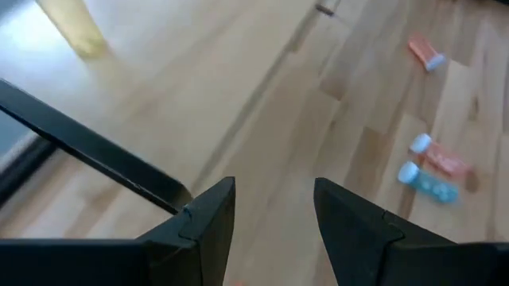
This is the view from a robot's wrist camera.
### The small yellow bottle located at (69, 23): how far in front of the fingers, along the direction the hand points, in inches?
about 3.5 inches

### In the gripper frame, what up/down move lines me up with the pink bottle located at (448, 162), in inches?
3.2 inches down

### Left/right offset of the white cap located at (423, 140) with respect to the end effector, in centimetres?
20.4 centimetres to the right

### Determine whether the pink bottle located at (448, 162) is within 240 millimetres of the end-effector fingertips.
no

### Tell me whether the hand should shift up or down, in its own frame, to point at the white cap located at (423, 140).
down

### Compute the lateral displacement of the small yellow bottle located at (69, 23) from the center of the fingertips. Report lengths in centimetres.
13.4 centimetres to the left

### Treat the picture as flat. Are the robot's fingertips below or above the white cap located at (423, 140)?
below

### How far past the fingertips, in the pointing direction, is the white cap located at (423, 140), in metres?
about 0.215 metres

